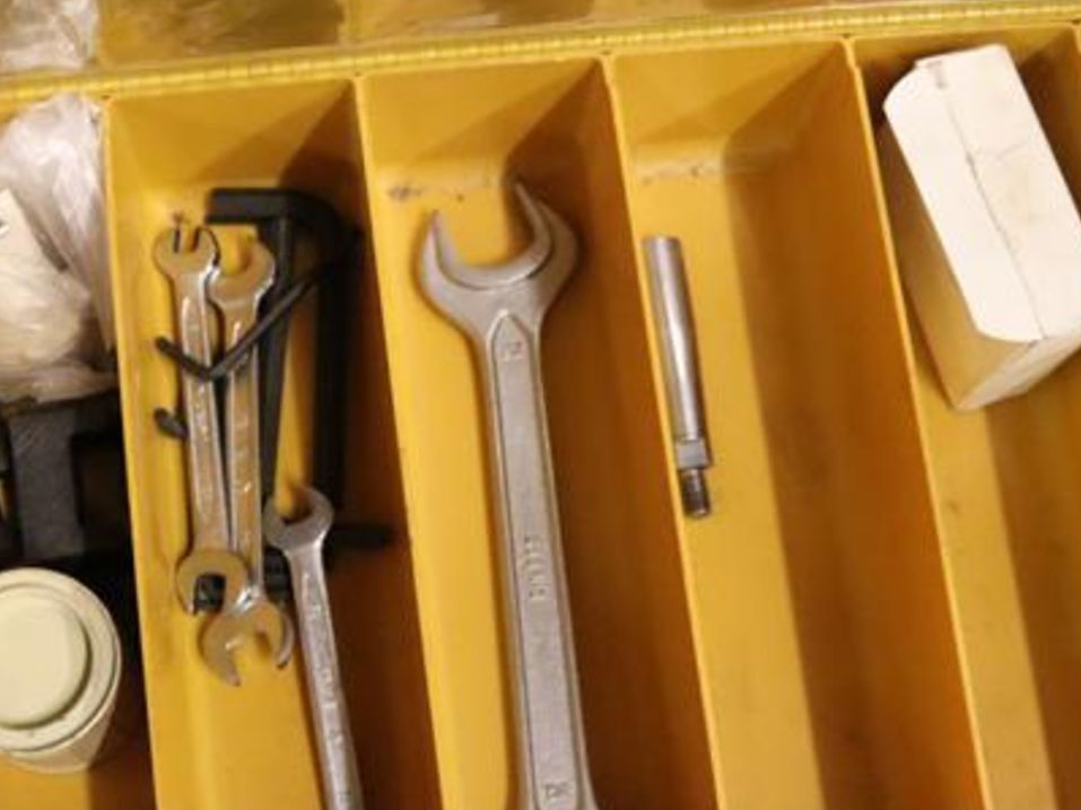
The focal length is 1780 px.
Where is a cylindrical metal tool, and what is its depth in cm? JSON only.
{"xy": [680, 371], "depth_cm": 68.3}
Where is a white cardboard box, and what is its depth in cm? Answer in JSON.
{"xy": [987, 229], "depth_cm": 64.3}
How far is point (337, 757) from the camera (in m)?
0.655
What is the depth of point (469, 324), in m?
0.693
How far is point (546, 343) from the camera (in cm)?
70.8
